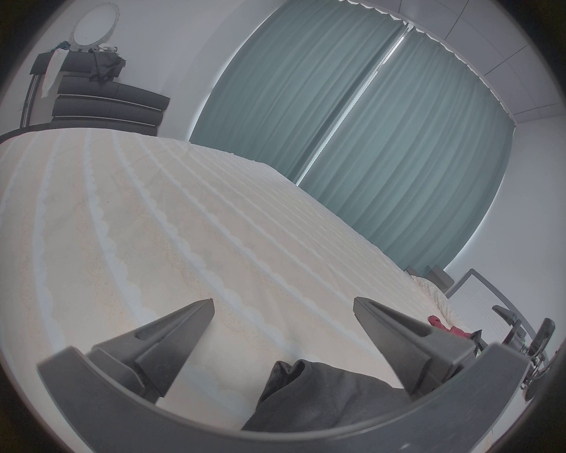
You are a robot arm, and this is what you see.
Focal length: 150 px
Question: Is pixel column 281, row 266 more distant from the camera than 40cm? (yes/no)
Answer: no

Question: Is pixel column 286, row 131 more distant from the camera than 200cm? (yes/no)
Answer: no

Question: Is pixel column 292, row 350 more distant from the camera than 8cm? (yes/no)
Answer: yes

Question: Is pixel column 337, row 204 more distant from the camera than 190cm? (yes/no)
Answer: no

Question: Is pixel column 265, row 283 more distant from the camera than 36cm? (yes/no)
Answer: no

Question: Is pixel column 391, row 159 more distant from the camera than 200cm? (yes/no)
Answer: no

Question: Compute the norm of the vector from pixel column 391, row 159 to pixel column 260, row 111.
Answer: 134.6cm

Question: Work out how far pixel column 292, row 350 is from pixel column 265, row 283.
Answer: 8.8cm

